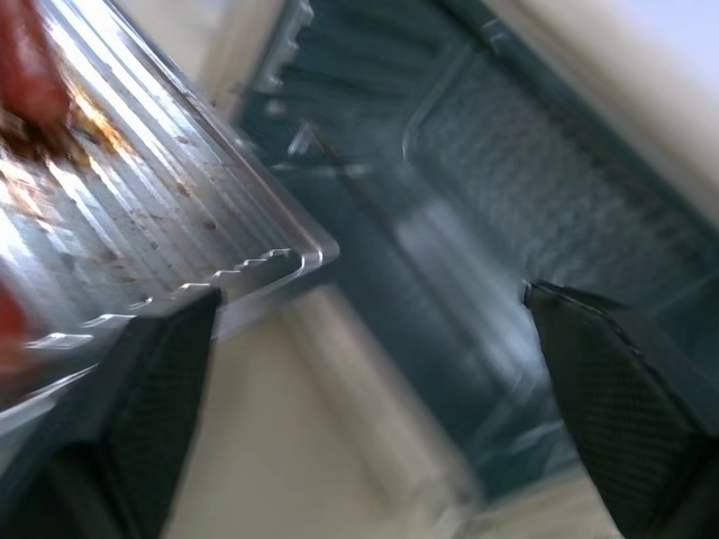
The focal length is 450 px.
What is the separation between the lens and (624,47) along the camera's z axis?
0.432 feet

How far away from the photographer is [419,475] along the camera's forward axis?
21.5cm

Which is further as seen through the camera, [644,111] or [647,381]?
[644,111]

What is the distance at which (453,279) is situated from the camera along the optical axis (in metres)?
0.366

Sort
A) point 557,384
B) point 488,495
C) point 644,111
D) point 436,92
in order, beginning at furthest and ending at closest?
point 436,92
point 488,495
point 644,111
point 557,384

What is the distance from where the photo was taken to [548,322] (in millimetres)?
93

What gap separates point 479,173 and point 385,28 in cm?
13.8

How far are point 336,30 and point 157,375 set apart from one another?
0.794 feet

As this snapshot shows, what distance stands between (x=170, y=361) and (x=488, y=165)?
0.324 m

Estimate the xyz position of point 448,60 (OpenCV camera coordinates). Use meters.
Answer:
(0.069, -0.153, 0.321)

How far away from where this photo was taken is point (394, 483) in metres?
0.216

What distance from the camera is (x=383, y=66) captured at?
30.5 centimetres

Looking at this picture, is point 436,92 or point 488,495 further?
point 436,92

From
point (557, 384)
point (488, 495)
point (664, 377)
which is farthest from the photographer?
point (488, 495)

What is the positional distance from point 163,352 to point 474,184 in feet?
1.069

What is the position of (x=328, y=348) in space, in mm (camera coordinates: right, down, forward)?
(-13, 41, 227)

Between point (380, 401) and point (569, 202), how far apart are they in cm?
20.6

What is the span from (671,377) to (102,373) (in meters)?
0.083

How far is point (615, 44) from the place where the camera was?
13.3 cm

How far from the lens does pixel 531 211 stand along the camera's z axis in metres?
0.336

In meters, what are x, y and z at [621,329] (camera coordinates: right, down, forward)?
(0.043, 0.010, 0.071)

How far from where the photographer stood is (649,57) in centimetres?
12.9
